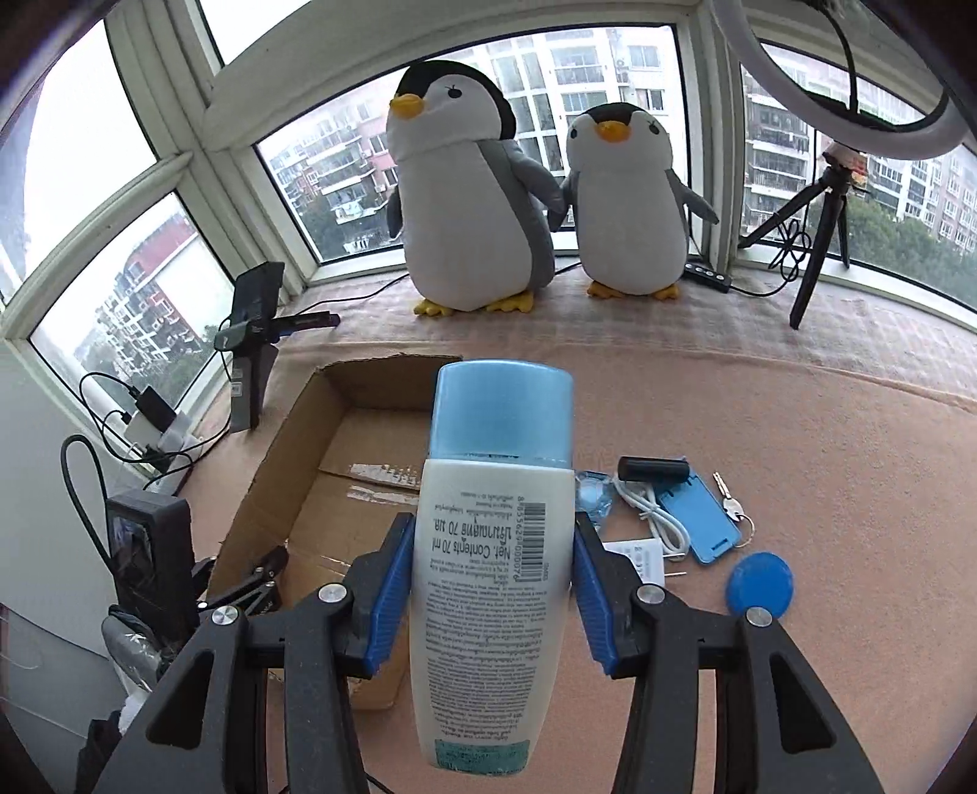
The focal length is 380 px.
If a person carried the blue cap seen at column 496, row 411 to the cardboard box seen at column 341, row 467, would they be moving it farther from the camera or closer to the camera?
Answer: farther
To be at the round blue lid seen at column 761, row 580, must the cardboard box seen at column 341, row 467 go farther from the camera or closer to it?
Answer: closer
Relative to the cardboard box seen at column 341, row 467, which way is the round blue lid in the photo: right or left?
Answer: right
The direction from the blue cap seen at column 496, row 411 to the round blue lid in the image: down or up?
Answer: down
